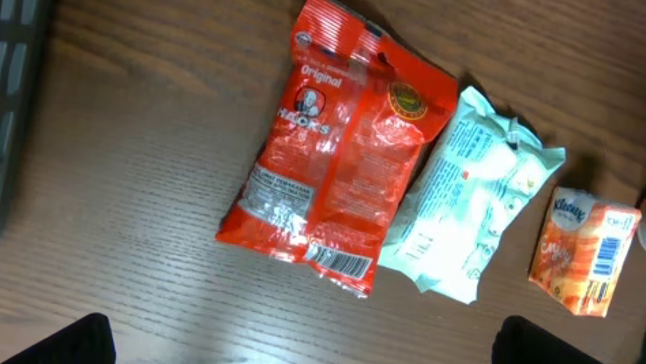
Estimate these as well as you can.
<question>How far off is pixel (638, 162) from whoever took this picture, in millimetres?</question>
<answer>Pixel (638, 162) sits about 331 millimetres away.</answer>
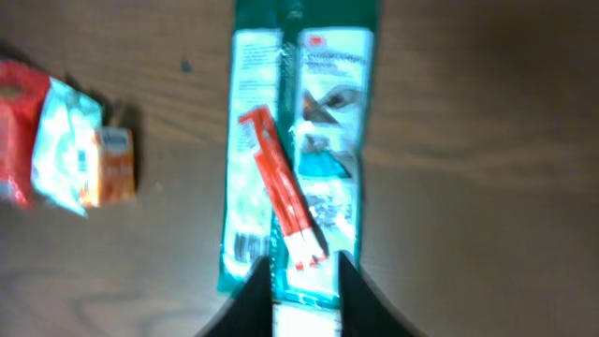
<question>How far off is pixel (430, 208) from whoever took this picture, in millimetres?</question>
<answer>Pixel (430, 208) sits about 265 millimetres away.</answer>
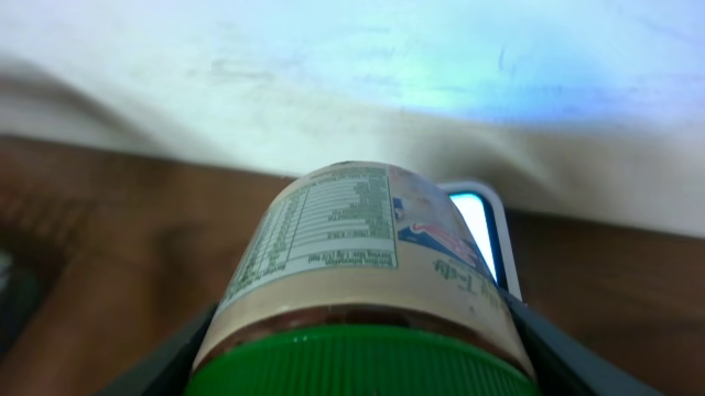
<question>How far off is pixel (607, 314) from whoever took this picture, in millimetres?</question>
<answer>Pixel (607, 314) sits about 266 millimetres away.</answer>
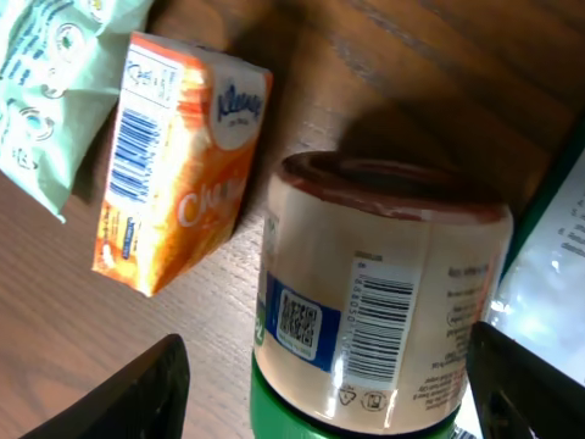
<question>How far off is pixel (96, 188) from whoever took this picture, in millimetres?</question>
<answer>Pixel (96, 188) sits about 186 millimetres away.</answer>
